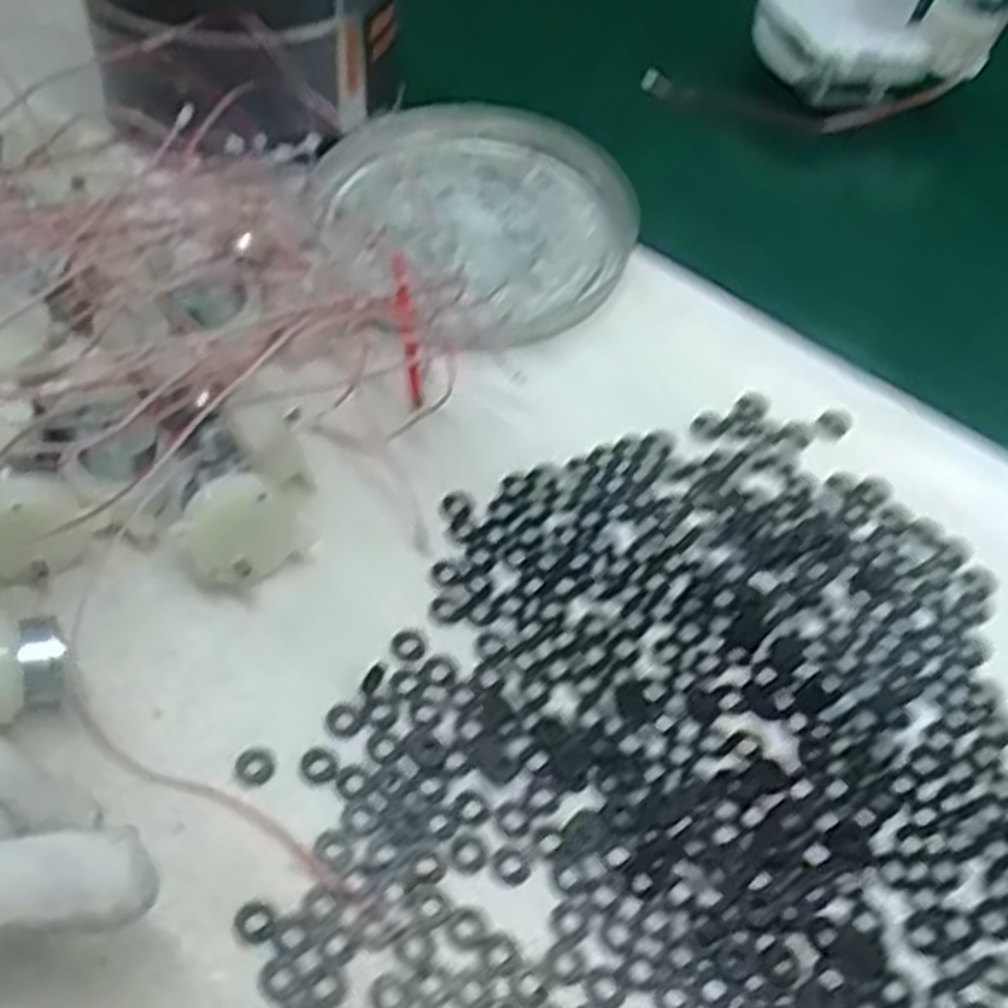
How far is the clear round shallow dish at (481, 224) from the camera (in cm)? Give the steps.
Opposite edges: (367, 120), (595, 310)
Physical span ~ 12.1 cm
Span in the image = sqrt((595 - 367)**2 + (310 - 120)**2) = 297 px
Focal length ~ 1070 px
Depth = focal length * physical span / span in the image = 1070 * 12.1 / 297 = 43.6 cm
